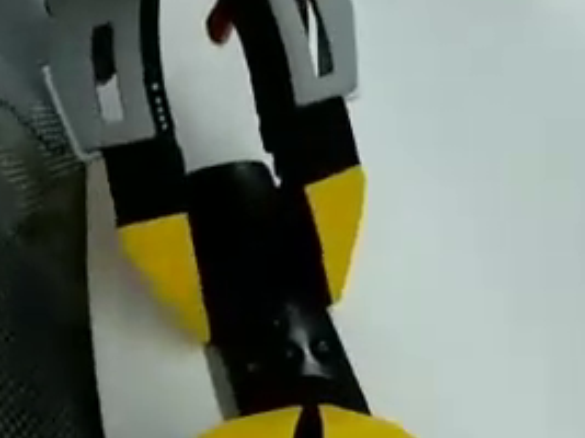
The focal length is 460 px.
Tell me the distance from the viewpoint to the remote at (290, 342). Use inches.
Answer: 5.6 inches
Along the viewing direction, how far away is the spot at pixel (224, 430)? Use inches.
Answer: 3.8 inches
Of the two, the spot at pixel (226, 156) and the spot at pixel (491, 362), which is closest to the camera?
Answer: the spot at pixel (491, 362)
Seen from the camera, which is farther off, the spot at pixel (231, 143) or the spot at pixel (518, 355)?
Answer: the spot at pixel (231, 143)
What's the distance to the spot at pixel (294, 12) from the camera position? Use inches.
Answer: 5.1 inches
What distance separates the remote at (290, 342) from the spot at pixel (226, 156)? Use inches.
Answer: 4.0 inches
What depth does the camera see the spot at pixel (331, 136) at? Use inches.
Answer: 5.7 inches
